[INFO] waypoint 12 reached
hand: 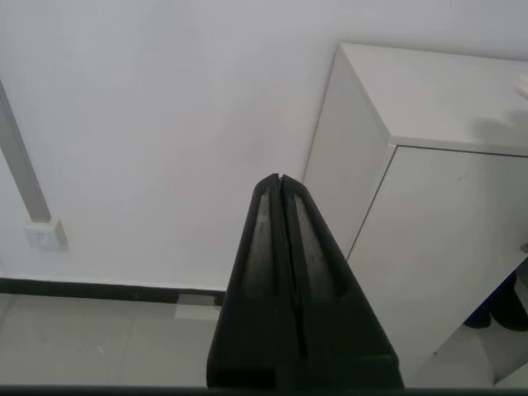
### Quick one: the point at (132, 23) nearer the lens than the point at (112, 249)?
Yes

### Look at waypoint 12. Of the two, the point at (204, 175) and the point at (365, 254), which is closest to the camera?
The point at (365, 254)

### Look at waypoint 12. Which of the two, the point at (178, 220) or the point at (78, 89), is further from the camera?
The point at (178, 220)

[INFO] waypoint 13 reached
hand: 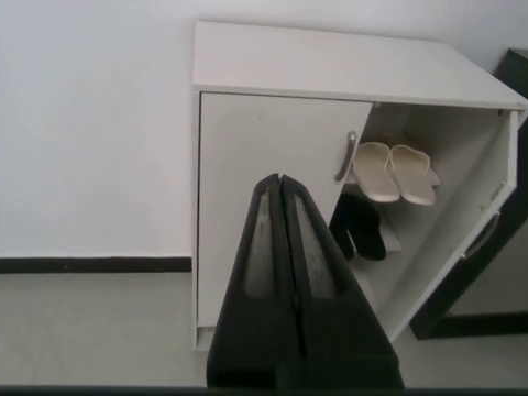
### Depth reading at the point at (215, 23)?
Approximately 62.9 cm

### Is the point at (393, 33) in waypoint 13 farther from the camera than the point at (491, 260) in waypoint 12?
Yes

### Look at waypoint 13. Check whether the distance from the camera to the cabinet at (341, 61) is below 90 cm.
Yes

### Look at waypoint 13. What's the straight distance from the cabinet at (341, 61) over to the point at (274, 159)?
Approximately 18.3 cm

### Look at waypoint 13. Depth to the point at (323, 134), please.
Approximately 49.6 cm

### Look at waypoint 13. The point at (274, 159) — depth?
Approximately 51.2 cm

